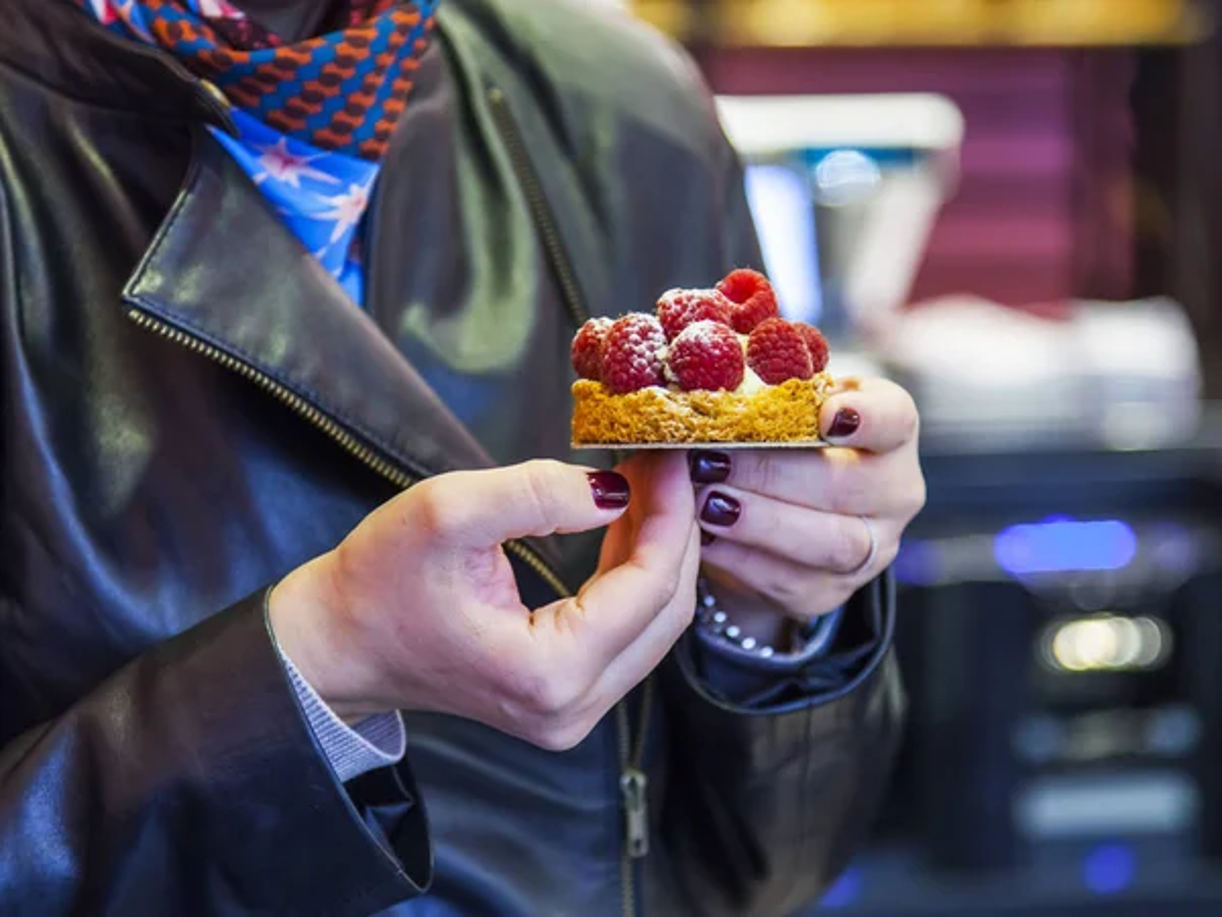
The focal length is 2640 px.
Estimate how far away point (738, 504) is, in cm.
79.2
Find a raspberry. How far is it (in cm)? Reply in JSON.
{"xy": [634, 353], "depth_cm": 81.2}
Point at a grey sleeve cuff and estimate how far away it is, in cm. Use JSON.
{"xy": [347, 738], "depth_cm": 78.4}
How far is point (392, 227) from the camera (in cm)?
89.5
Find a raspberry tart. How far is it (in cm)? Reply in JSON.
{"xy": [701, 371], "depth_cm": 80.7}
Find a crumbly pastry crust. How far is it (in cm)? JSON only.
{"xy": [699, 414], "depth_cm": 80.2}
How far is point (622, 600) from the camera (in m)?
0.75
